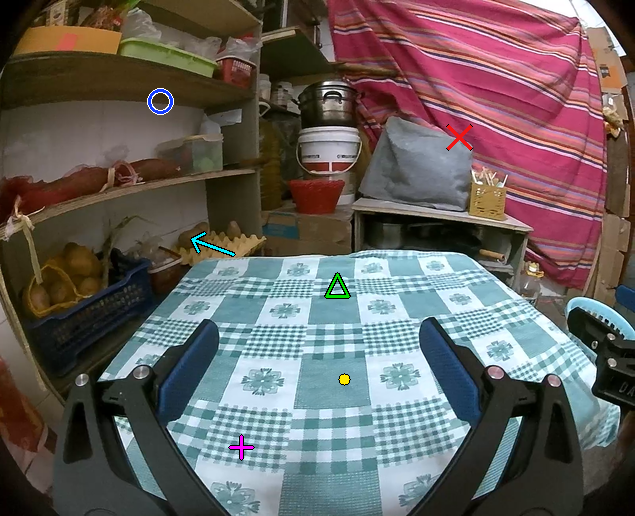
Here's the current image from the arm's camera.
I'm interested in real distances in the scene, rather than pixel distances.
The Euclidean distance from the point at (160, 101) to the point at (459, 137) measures 51.7 inches.
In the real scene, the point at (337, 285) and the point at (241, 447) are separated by 13.6 inches, point to point.
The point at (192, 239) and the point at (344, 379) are 29.1 inches apart.
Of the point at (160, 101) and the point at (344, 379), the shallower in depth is the point at (344, 379).
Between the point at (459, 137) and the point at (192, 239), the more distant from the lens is the point at (459, 137).
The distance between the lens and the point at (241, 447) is 6.5 inches.
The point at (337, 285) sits 18.5 inches from the camera.
